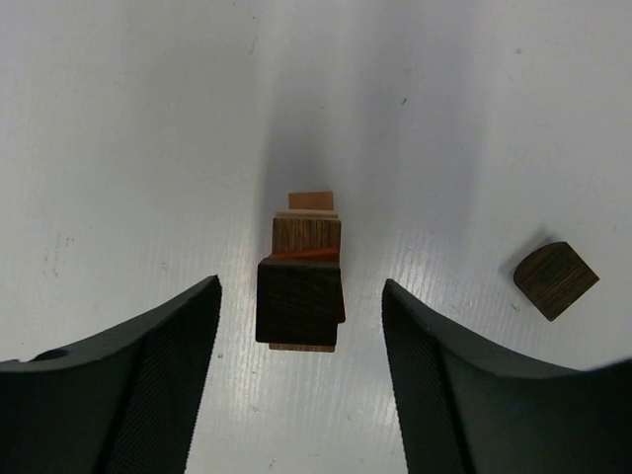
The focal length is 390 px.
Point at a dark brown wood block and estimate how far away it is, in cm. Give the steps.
Location: (554, 276)
Endpoints: (529, 298), (578, 254)
Apparent size = sqrt((578 - 529)^2 + (298 - 254)^2) = 66 px
Actual size ≈ 3.5 cm
Distance from the camera = focal length * actual size / apparent size = 390 * 3.5 / 66 = 20.7 cm
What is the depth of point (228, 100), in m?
0.216
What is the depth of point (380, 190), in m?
0.221
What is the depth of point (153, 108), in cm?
21.8
